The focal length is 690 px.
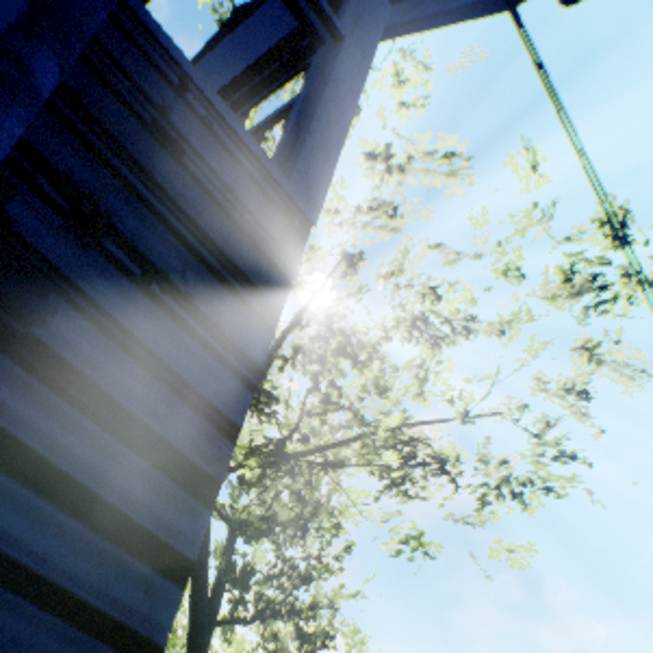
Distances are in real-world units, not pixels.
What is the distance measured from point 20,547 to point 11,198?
863 millimetres

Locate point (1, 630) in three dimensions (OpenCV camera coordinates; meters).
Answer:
(-0.69, 0.64, 1.30)

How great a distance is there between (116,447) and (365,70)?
7.57ft

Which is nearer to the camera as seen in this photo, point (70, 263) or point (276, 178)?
point (70, 263)

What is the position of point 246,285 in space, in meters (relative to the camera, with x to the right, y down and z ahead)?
(-0.28, -0.13, 2.33)

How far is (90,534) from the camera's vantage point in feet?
5.11

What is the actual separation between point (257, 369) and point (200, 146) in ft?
2.44

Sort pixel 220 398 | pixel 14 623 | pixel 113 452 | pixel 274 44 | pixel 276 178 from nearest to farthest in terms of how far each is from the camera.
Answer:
pixel 14 623
pixel 113 452
pixel 220 398
pixel 276 178
pixel 274 44

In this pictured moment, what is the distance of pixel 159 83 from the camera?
228 centimetres

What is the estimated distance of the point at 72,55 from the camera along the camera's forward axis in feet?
4.45

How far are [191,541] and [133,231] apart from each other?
895mm

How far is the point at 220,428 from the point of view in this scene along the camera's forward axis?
203cm

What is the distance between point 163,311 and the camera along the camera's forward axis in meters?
1.99

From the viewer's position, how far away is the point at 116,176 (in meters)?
2.01

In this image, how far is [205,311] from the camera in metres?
2.13

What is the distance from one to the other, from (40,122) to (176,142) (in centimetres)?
50

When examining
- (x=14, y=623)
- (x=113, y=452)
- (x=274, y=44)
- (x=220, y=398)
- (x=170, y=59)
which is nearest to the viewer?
(x=14, y=623)

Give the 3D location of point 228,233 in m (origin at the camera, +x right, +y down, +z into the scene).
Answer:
(-0.33, -0.29, 2.34)

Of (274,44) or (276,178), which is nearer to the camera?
(276,178)

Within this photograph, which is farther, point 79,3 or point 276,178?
point 276,178

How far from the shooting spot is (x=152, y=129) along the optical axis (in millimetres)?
2193

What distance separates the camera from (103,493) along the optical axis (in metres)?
1.63

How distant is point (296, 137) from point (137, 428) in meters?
1.54
